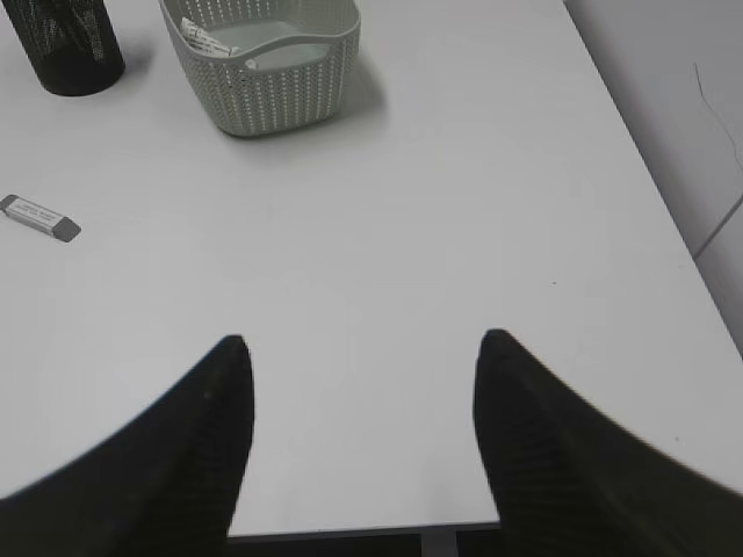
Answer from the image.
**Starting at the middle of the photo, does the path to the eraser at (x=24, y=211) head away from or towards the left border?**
Towards

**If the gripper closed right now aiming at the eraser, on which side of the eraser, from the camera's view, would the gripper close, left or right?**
Right

